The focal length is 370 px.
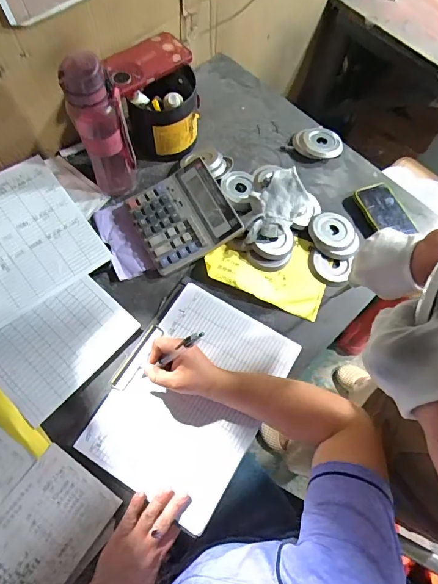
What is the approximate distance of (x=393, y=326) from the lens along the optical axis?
0.314 m

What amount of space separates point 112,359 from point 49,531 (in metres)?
0.242

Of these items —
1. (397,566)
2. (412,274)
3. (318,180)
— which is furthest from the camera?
(318,180)

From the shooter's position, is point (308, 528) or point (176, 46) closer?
point (308, 528)

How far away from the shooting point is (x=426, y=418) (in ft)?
0.970

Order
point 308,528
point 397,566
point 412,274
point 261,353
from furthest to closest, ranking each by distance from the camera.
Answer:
point 261,353
point 412,274
point 308,528
point 397,566

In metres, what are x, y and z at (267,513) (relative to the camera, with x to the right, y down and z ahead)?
(0.086, 0.396, 0.649)

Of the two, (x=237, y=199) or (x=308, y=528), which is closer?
(x=308, y=528)

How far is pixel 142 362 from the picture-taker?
571 mm

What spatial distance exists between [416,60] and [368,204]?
65.3cm

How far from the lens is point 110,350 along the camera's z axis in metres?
0.588

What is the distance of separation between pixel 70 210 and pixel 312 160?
0.478 meters

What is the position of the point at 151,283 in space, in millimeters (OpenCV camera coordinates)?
(-117, -15, 637)

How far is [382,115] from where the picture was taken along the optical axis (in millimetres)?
1220

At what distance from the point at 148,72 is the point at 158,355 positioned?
1.670 feet

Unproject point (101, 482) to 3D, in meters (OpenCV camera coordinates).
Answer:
(-0.164, 0.267, 0.508)

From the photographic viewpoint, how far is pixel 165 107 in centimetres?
62.5

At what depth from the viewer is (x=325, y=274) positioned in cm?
65.2

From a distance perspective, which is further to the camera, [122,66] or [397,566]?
[122,66]

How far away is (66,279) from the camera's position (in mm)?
604

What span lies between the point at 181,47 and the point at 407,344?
64.9 centimetres

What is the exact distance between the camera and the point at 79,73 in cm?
50.5

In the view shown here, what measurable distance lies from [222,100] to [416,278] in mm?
592
